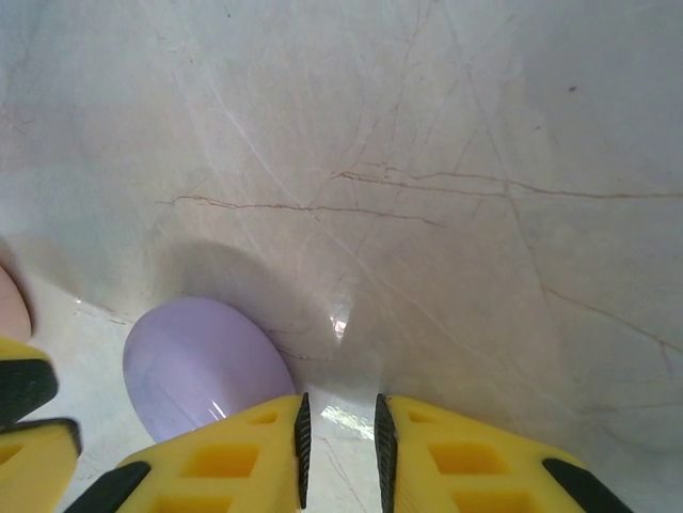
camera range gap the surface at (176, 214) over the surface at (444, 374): 2.3 cm
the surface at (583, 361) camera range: 6.8 cm
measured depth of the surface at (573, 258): 6.3 cm
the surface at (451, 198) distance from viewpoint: 6.9 cm
